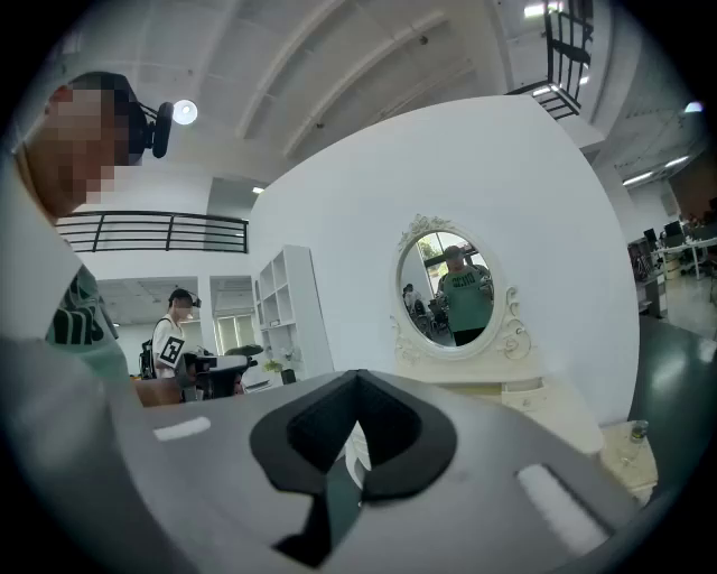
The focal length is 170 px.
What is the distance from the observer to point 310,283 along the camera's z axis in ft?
4.445

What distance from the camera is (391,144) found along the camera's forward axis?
864mm

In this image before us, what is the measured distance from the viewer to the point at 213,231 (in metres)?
2.632

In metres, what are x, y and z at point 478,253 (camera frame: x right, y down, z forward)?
(0.514, -0.141, 0.636)

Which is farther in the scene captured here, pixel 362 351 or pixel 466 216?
pixel 362 351

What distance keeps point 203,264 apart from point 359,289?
2775 millimetres

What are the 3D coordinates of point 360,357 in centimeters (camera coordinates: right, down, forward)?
(0.4, 46.9, 107.6)

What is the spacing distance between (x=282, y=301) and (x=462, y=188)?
1.436m

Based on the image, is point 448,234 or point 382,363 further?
point 382,363

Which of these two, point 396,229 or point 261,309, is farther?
point 261,309

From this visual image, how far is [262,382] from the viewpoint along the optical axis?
1.188 meters

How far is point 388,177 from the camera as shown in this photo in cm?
89.0

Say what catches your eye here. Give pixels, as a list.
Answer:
- mirror [447, 292]

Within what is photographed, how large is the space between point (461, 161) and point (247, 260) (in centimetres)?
324.8

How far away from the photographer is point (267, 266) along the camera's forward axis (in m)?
1.500

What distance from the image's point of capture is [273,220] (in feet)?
6.370

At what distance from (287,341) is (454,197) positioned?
1.686m

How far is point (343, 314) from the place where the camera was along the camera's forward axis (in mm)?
1163
